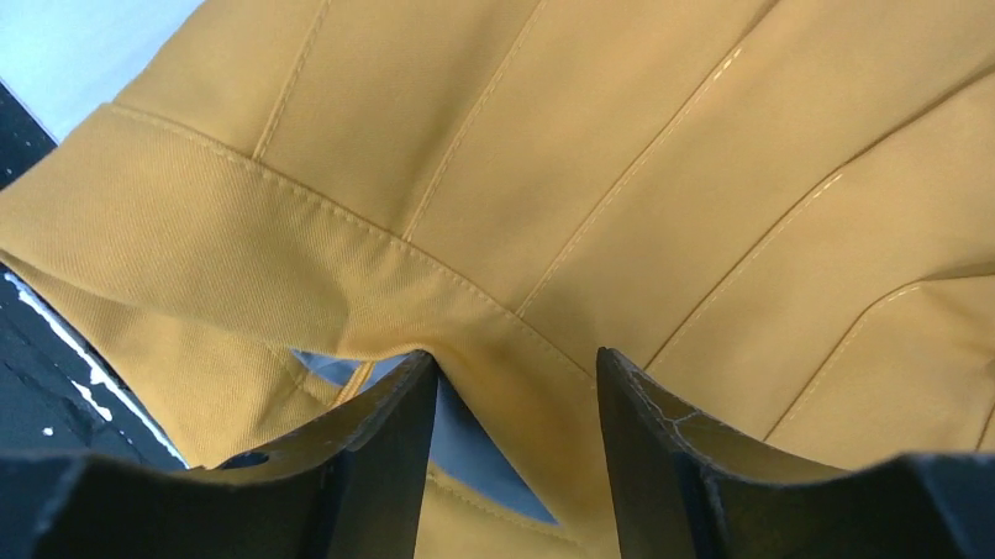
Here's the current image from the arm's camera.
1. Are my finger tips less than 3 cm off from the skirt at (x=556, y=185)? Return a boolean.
False
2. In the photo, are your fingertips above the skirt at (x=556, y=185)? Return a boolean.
False
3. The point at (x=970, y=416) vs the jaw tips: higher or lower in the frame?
Lower
